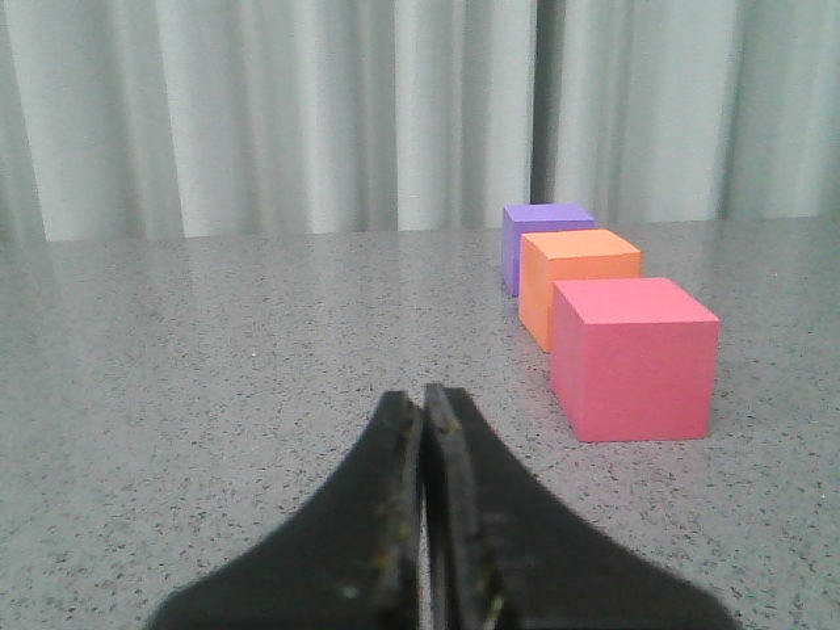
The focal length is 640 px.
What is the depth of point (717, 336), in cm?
28.6
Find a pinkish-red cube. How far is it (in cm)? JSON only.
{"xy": [634, 351], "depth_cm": 28.8}
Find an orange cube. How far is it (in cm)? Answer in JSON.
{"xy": [582, 255], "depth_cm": 38.3}
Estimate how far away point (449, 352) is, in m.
0.40
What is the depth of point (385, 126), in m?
0.70
